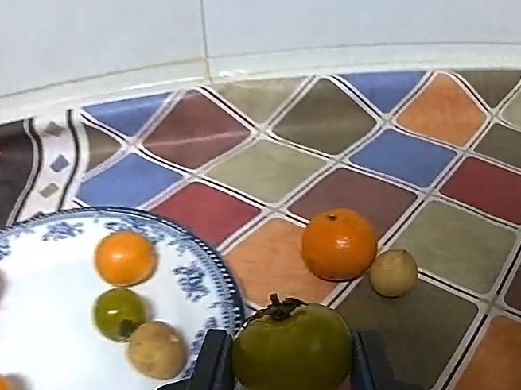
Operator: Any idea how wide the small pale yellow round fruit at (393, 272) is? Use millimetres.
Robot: 28 millimeters
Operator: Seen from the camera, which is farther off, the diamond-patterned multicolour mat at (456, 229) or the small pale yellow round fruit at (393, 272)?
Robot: the diamond-patterned multicolour mat
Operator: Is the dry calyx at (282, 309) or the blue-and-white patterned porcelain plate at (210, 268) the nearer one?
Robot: the dry calyx
